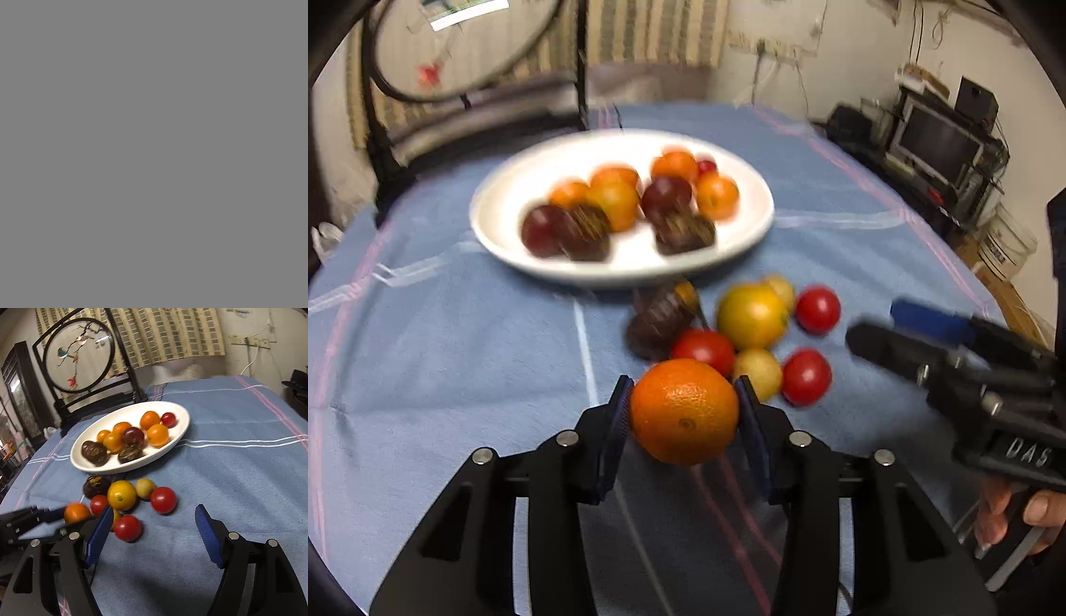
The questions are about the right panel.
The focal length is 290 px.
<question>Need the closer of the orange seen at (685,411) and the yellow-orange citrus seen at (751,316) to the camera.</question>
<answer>The closer one is the orange.</answer>
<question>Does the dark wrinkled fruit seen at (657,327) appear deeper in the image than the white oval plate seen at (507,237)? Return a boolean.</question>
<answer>false</answer>
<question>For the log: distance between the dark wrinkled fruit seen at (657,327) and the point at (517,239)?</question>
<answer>Just about 14.6cm.</answer>
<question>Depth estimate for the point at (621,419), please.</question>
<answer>The depth is 9.9cm.</answer>
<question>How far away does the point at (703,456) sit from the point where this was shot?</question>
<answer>10.1cm or so.</answer>
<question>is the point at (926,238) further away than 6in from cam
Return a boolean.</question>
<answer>true</answer>
